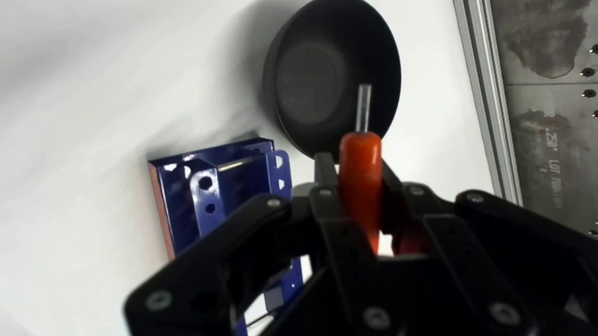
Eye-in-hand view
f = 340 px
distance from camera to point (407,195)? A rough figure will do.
0.13 m

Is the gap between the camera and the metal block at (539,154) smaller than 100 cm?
yes

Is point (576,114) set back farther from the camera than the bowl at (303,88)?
yes

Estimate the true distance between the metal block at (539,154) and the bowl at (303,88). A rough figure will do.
0.49 m

